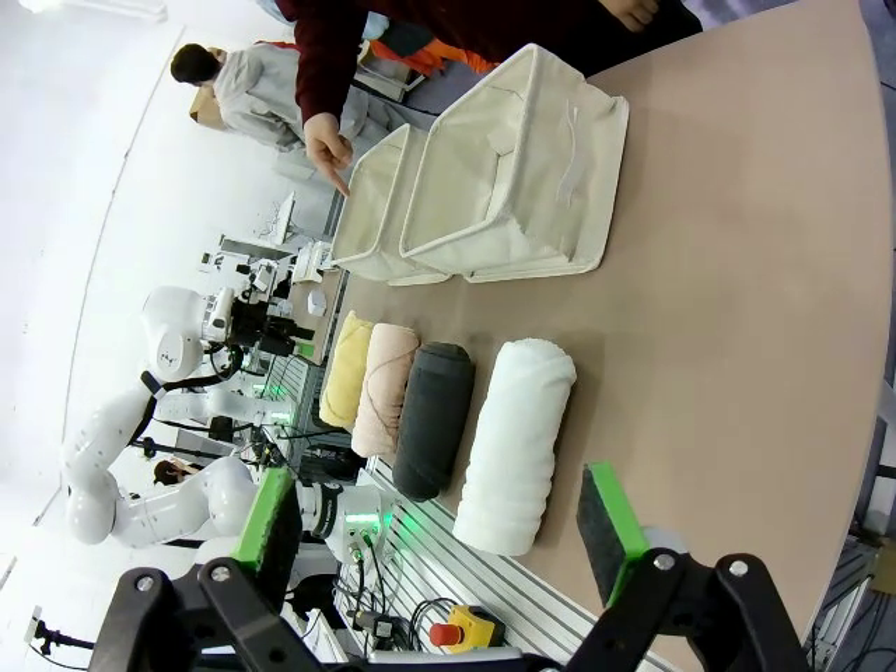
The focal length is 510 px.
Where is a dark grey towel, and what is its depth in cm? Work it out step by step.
Pixel: (440, 384)
Edges: (416, 500), (449, 344)
Size in pixels = sqrt((449 - 416)^2 + (500 - 344)^2) = 159 px
Real size: about 20.9 cm
Distance from the camera = focal length * real size / size in pixels = 510 * 20.9 / 159 = 67.0 cm
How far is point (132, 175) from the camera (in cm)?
415.3
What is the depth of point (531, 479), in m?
0.471
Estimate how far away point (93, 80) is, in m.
3.710
